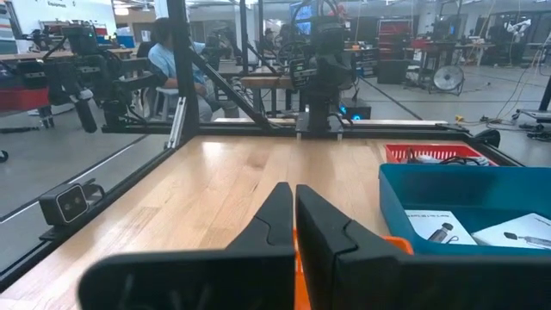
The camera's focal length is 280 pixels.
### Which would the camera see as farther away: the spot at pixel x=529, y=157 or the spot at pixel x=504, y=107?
spot at pixel x=504, y=107

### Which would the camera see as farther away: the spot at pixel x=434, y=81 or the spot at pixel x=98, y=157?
spot at pixel x=434, y=81

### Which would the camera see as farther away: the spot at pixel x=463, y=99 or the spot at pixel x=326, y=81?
spot at pixel x=463, y=99

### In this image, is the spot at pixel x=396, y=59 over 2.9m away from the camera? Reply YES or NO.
YES

